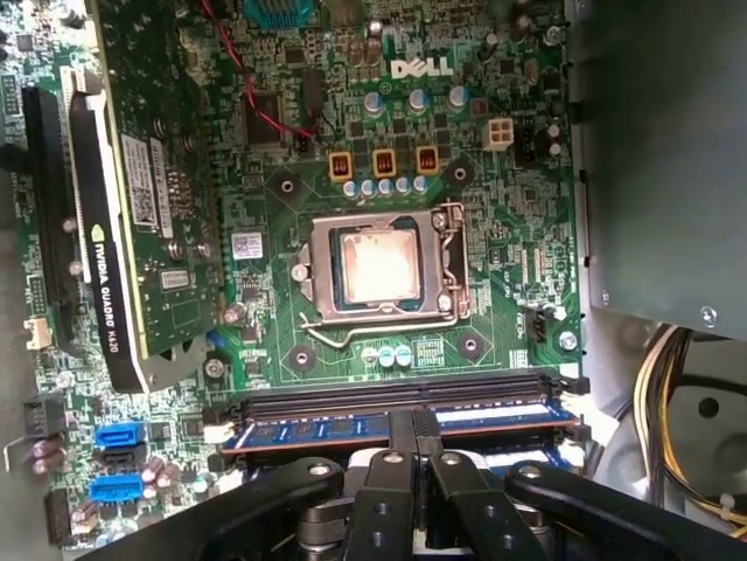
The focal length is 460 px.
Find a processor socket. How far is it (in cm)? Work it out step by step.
Position in the image: (388, 268)
Opposite edges: (292, 275), (466, 262)
Size in the image = sqrt((466 - 292)**2 + (275 - 262)**2) = 174 px
Real size ~ 7.6 cm
Distance = focal length * real size / size in the image = 460 * 7.6 / 174 = 20.1 cm
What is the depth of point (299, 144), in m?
0.20
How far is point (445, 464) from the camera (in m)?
0.12
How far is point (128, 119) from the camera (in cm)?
13.4
